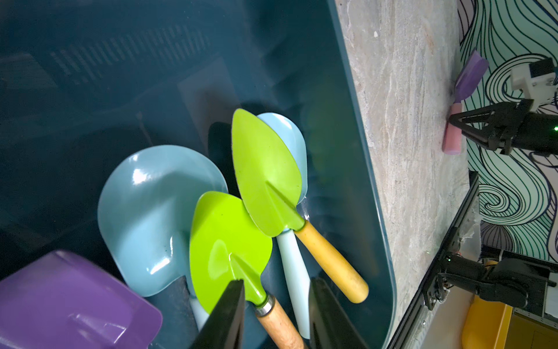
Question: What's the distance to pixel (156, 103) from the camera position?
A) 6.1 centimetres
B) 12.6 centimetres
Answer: B

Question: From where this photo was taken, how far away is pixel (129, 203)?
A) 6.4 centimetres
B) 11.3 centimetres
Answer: B

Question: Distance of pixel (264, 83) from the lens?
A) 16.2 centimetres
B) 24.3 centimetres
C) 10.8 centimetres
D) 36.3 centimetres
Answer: A

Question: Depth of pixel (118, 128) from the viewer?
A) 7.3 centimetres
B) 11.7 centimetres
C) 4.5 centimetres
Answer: B

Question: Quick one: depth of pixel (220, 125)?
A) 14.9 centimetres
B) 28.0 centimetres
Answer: A

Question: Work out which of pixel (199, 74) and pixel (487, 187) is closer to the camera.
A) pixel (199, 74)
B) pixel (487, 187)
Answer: A

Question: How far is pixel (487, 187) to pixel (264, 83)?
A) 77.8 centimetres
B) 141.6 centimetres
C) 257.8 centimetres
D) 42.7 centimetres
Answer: A

